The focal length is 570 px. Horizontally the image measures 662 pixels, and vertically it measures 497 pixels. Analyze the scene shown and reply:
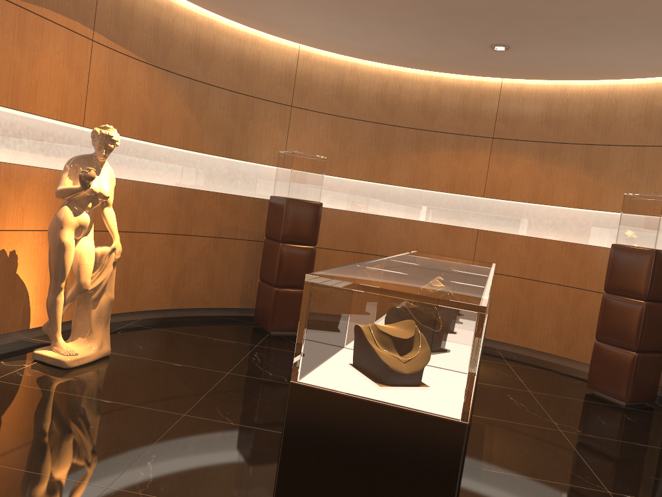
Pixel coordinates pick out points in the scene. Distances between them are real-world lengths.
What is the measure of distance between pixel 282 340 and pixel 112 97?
9.53ft

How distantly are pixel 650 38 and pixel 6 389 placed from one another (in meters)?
5.77

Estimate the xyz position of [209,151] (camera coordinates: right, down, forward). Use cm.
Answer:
(-136, -108, 638)

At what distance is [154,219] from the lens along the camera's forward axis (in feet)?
19.6

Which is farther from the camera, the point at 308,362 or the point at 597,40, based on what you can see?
the point at 597,40

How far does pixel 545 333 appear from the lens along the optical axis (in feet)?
22.5

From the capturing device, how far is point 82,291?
4.40m

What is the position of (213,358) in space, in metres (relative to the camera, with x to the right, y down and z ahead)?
(-1.04, 0.97, 5.06)

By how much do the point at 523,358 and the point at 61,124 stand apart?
5.53 m

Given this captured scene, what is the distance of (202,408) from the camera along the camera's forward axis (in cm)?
387

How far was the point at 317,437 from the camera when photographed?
1940 mm

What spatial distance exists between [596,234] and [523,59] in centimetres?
215

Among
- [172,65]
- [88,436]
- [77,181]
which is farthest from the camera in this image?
[172,65]

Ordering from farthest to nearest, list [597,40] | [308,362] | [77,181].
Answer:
[597,40] → [77,181] → [308,362]

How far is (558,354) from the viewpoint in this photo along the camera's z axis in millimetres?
6777

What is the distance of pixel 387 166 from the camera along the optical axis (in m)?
7.33

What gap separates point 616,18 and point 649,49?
2.83 ft

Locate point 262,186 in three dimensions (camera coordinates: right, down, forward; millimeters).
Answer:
(-818, -741, 6877)

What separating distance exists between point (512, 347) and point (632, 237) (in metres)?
2.20

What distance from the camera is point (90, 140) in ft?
16.8

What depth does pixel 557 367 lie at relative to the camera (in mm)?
6646

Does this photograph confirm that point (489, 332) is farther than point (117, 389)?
Yes

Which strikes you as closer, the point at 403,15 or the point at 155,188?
the point at 403,15
